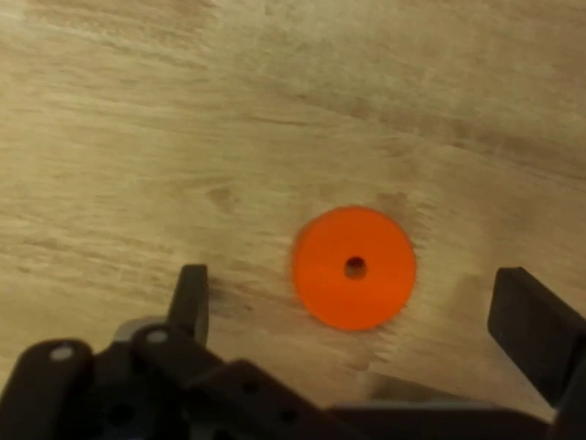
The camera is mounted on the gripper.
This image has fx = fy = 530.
Question: I'd like to know the width of the orange disk @ [354, 255].
Answer: 1.4 in, roughly.

Question: How far does the camera sit from the orange disk @ [354, 255]?
Answer: Depth: 6.3 in.

